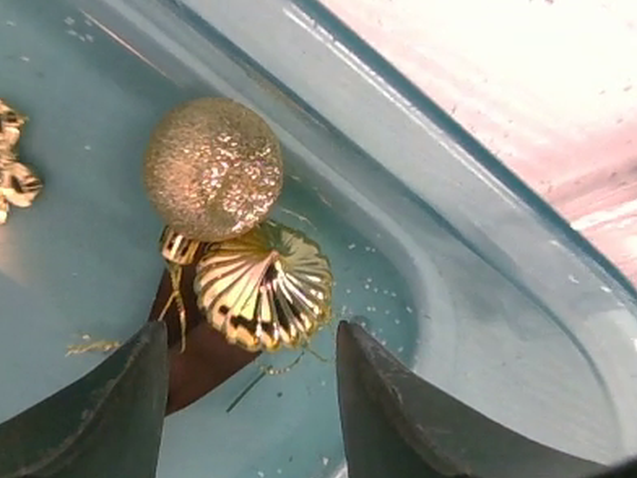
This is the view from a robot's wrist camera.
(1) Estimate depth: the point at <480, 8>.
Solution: 18.4 centimeters.
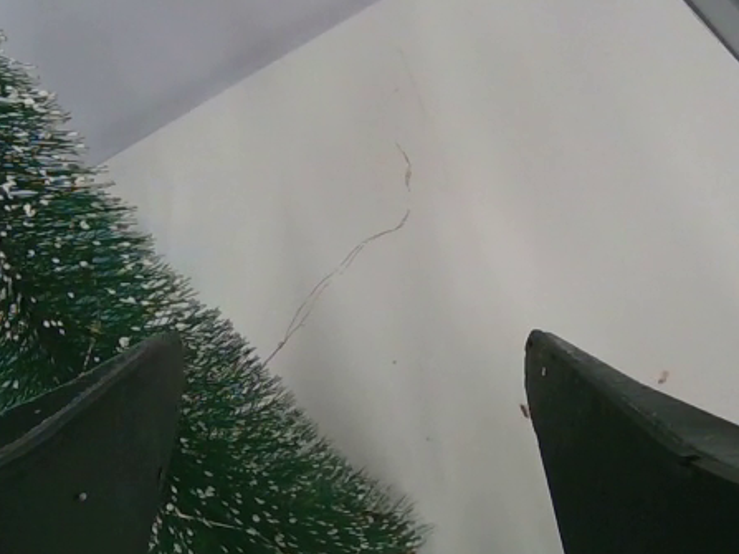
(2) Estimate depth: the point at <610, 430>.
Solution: 10.0 centimeters.
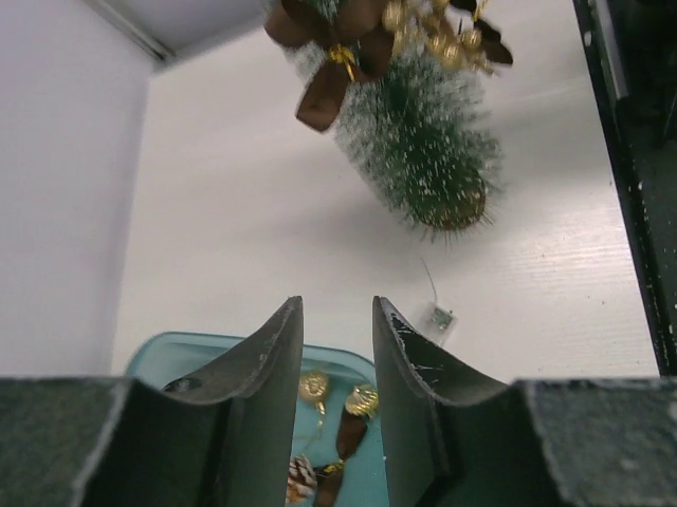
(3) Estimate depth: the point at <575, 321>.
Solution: 38.9 centimeters.
